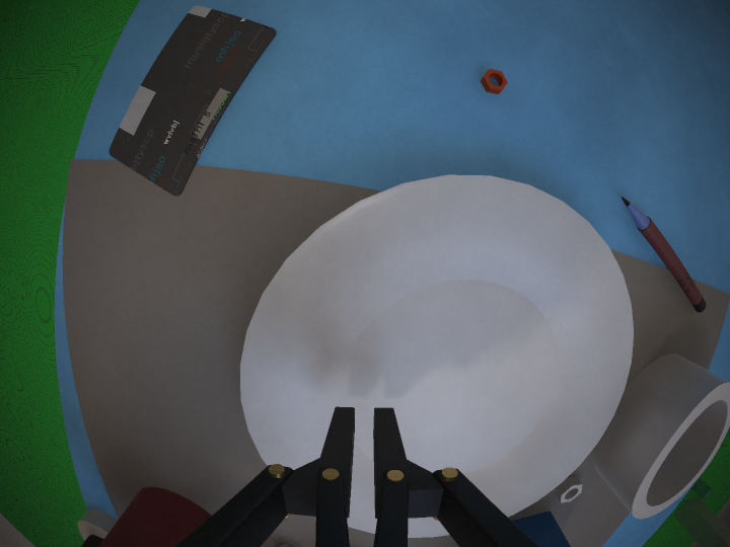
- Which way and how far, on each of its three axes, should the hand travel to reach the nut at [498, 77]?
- Right by 57 millimetres, up by 140 millimetres and forward by 19 millimetres
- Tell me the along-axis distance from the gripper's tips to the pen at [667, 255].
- 14 millimetres
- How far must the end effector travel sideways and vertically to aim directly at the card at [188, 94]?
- Left by 78 millimetres and up by 135 millimetres
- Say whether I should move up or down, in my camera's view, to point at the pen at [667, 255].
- Up
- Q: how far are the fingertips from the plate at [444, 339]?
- 46 millimetres
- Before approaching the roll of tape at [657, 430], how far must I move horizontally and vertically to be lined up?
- Right by 150 millimetres and down by 20 millimetres
